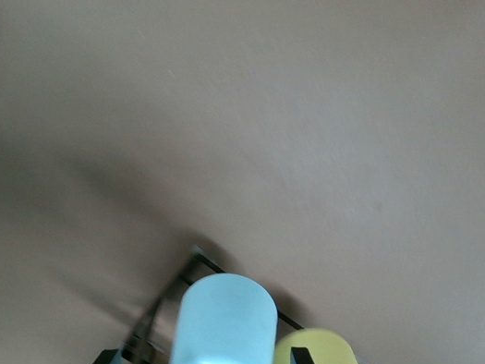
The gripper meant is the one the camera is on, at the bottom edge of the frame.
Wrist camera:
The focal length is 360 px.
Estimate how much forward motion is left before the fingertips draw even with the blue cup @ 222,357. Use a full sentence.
Only counting the approach direction, the blue cup @ 222,357 is forward of the fingertip plane by 32 mm.
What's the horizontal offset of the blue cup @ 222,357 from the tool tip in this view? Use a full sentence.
The lateral offset of the blue cup @ 222,357 from the gripper fingertips is 6 mm right.
